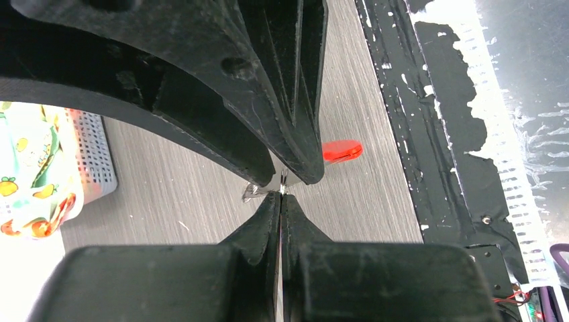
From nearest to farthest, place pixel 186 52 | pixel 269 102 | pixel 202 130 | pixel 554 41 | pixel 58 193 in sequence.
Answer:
pixel 186 52, pixel 269 102, pixel 202 130, pixel 554 41, pixel 58 193

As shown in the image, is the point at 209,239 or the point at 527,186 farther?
the point at 209,239

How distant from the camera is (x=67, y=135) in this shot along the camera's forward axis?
465 mm

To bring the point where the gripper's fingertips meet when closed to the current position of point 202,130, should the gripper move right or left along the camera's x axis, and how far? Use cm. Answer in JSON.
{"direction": "left", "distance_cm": 2.9}

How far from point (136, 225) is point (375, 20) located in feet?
1.76

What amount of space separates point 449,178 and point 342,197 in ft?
0.46

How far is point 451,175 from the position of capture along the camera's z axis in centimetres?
36.4

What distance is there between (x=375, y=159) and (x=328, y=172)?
68 millimetres

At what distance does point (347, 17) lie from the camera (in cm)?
40.2

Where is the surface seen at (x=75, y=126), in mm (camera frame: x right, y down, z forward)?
(-356, -62, 489)

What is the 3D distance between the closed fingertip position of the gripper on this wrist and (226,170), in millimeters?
342

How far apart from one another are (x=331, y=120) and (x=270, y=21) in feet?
1.05

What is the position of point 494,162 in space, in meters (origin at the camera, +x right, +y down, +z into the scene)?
(0.254, -0.001, 0.347)

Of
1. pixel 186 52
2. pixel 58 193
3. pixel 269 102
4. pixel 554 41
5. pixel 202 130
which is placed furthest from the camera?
pixel 58 193

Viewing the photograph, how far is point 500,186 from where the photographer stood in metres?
0.35

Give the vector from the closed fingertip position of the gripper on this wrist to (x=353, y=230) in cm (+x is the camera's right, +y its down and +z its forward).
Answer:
(10.0, 7.8, 26.1)

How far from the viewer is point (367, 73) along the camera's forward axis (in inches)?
15.58

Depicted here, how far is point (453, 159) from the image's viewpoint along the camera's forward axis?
0.36 metres

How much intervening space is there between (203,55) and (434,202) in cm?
38.0

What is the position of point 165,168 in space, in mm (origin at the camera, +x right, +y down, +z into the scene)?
(-214, 9, 521)

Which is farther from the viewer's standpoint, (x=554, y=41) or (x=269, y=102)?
(x=554, y=41)

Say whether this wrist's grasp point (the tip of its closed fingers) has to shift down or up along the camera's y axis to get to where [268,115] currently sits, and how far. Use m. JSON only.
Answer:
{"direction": "up", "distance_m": 0.033}

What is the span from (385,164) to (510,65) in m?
0.18

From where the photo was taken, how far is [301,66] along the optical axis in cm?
12.6

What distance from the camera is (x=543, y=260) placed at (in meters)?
0.33

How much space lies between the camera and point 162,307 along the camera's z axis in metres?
0.03

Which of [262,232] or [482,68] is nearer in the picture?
[262,232]
